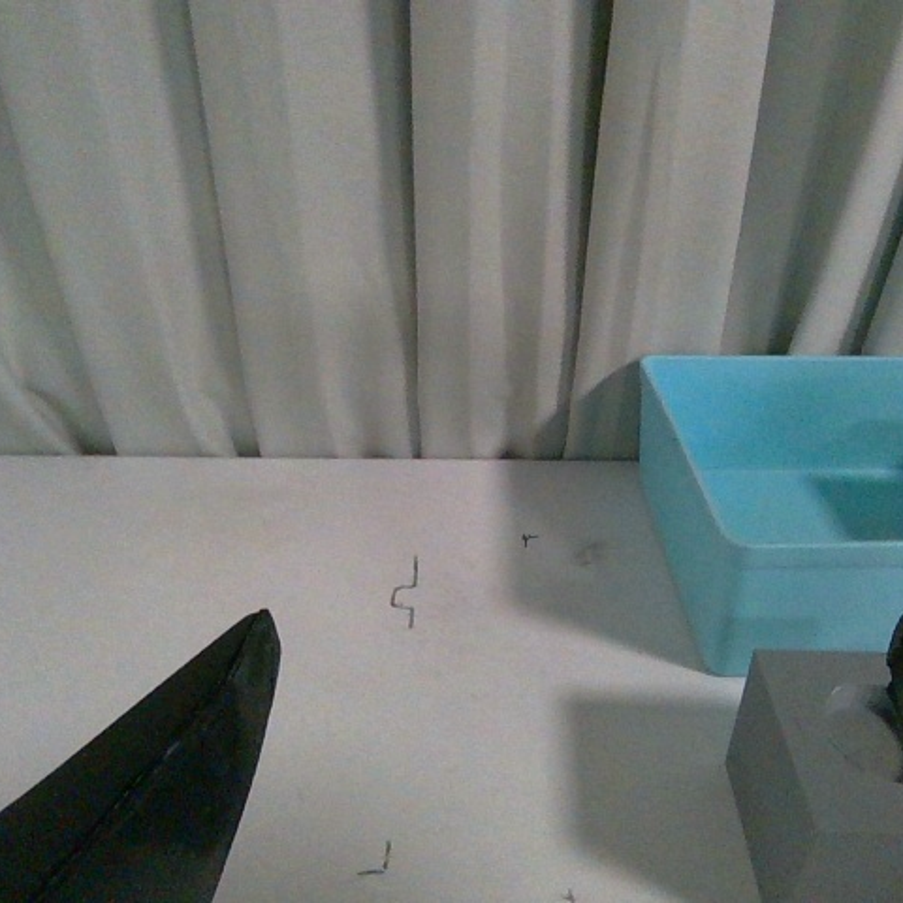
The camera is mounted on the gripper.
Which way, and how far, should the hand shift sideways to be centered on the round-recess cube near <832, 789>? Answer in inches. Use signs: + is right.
5
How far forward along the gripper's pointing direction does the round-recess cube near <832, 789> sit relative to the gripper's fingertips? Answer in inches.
4
